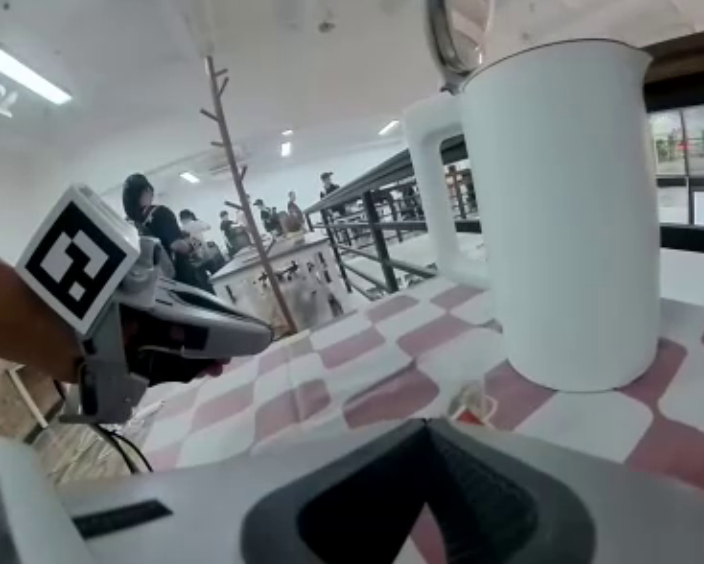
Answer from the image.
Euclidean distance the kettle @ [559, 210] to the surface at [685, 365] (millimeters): 170
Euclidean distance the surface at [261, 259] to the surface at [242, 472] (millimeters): 1283
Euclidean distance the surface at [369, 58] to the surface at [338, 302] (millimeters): 3335
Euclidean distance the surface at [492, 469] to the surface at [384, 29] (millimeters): 4781
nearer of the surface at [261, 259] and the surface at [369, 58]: surface at [261, 259]
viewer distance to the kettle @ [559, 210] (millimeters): 139
